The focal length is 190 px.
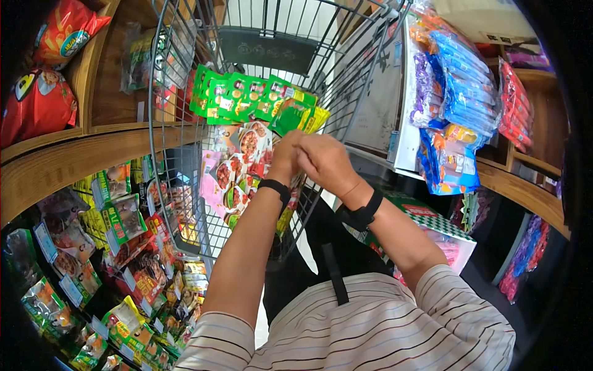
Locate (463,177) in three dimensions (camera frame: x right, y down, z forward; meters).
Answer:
(0.560, -0.021, 0.401)

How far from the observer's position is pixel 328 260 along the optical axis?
0.415 m

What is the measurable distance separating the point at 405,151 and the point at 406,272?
32.6cm

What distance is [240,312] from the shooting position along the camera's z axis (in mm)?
213

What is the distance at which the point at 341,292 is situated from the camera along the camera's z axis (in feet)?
1.058

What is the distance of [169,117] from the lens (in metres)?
0.554

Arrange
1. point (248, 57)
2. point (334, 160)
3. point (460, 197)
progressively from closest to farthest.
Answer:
1. point (334, 160)
2. point (248, 57)
3. point (460, 197)

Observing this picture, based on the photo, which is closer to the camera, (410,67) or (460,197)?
(410,67)

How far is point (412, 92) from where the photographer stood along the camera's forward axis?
0.382 m

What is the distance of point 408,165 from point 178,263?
56.06 inches

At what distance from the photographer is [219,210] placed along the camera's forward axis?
0.651m

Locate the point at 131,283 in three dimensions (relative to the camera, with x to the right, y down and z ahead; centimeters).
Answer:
(-51.2, 33.0, 40.9)

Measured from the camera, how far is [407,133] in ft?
1.417

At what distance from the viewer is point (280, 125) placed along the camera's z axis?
0.588 m

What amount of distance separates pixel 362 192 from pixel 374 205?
0.033 metres

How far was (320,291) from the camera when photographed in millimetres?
367

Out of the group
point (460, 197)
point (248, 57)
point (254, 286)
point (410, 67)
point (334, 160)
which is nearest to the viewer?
point (254, 286)

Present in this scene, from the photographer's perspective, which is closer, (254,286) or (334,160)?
(254,286)

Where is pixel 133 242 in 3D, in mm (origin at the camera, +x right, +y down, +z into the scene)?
(-617, 237, 562)

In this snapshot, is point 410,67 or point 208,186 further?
point 208,186

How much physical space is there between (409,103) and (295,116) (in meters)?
0.340

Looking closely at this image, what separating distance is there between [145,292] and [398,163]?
3.318 feet

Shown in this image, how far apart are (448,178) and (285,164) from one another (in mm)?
466
